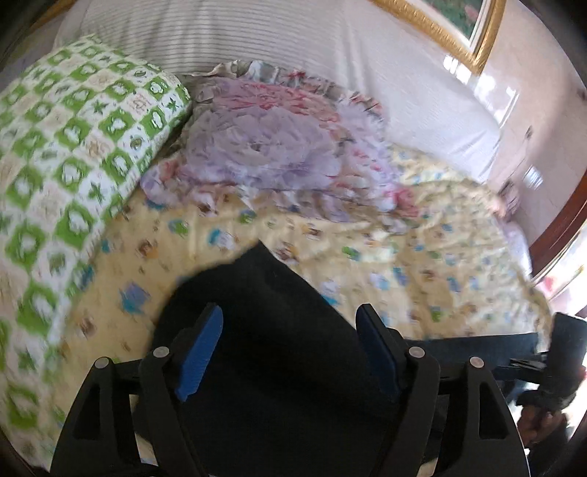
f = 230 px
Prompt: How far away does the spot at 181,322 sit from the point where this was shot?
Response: 0.179 m.

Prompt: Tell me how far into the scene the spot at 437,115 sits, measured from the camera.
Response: 0.482 m.

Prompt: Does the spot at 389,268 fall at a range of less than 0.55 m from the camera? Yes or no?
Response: Yes.

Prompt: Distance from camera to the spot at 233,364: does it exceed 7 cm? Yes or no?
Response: Yes.

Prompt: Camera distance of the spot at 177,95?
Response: 0.276 m.

